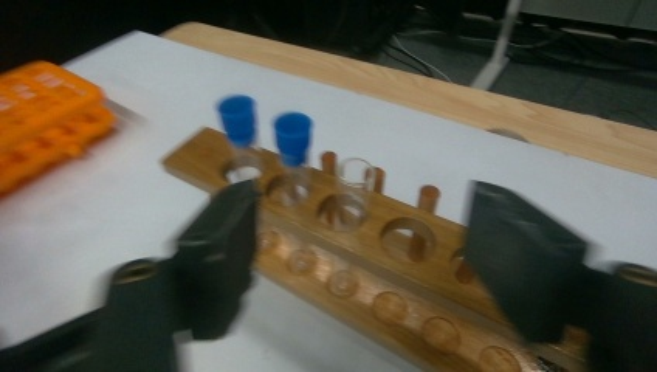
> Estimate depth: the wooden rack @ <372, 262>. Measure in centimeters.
13.4cm
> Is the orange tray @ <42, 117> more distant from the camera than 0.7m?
no
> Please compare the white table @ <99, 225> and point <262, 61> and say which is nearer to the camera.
the white table @ <99, 225>
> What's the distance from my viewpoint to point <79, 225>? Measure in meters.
0.268m
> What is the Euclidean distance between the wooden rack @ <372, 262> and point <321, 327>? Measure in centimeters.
8.9cm
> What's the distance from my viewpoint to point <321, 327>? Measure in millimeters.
201mm
